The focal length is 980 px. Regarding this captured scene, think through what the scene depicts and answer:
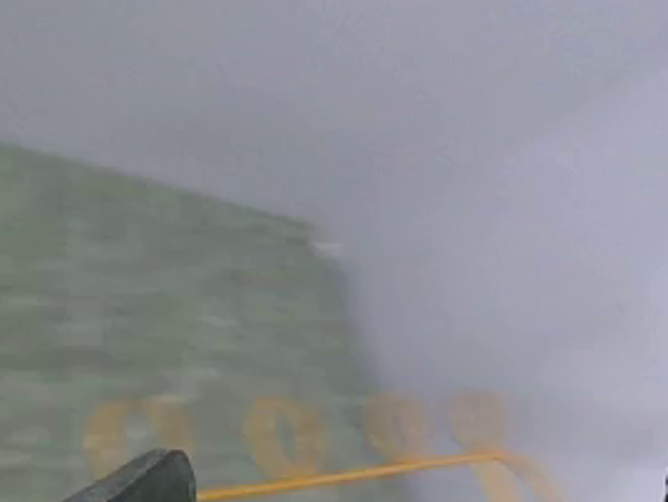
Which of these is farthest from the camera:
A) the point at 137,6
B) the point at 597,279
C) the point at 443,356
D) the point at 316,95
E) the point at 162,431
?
the point at 443,356

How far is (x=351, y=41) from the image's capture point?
83.8 centimetres

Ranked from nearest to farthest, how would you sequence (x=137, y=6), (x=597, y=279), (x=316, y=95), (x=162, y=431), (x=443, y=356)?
(x=137, y=6) < (x=162, y=431) < (x=316, y=95) < (x=597, y=279) < (x=443, y=356)

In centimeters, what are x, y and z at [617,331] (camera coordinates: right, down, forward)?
(28.5, 8.1, 95.3)

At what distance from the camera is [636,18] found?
91.8 centimetres

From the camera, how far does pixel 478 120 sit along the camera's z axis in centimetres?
101.5

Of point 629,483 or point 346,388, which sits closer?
point 629,483

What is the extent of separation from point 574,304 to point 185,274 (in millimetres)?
392

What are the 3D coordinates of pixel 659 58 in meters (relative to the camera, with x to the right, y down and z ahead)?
(0.333, -0.196, 0.985)

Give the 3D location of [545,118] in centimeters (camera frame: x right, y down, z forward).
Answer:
(22.7, -14.2, 104.3)

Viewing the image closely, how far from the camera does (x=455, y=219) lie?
1.088m

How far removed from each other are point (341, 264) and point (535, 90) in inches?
12.52

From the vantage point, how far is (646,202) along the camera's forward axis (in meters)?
0.958

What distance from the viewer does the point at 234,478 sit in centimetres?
83.7

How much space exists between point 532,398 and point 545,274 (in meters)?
0.131

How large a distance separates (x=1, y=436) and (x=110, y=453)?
0.092 metres

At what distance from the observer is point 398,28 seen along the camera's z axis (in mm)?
842

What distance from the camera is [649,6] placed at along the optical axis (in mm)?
906

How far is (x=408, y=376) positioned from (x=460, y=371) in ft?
0.222

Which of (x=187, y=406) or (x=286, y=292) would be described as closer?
(x=187, y=406)

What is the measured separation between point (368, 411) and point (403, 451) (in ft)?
0.215

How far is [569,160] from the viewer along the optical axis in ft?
3.337

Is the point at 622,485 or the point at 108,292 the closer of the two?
the point at 108,292
